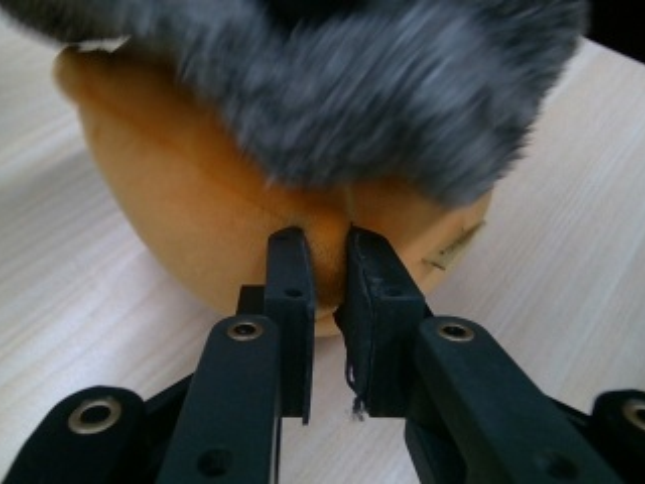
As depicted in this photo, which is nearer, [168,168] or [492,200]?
[168,168]

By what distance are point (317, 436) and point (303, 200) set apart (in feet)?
0.33

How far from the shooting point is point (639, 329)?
0.20 m

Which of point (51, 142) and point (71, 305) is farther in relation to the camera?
point (51, 142)

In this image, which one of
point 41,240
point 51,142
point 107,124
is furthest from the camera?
point 51,142

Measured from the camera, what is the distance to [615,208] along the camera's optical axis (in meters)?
0.24

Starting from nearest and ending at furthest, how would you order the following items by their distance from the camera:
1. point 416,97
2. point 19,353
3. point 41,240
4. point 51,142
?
point 416,97
point 19,353
point 41,240
point 51,142

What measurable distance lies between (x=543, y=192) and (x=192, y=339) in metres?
0.20

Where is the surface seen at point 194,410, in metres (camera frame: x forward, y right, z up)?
(0.053, -0.016, -0.021)

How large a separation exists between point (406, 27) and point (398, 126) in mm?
17

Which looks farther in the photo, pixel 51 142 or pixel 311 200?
pixel 51 142

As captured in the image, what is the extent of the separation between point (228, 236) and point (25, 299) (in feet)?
0.40

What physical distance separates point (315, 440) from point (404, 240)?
0.09 meters

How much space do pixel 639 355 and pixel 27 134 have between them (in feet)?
1.01

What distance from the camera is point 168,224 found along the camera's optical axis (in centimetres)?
10.9

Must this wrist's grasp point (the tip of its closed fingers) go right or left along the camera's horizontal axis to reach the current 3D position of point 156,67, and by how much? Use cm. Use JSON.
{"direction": "left", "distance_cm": 4.1}

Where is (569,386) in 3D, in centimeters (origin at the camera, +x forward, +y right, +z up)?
(18.2, 9.8, -5.7)

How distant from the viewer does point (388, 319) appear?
7.5cm

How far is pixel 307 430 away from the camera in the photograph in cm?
15.6

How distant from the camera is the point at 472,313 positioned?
19.4 cm

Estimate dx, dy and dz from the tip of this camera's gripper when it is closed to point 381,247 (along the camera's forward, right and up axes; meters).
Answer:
(-0.024, 0.012, 0.006)

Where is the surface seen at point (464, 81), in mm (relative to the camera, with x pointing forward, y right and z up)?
(80, 25, 29)

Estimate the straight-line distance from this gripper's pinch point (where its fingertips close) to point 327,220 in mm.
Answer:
22

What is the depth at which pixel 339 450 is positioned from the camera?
6.08 inches

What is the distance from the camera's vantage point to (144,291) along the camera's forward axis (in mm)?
177

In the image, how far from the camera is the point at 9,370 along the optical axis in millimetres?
151

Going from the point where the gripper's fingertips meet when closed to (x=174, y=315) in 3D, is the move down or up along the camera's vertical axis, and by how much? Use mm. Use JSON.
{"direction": "down", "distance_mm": 22}
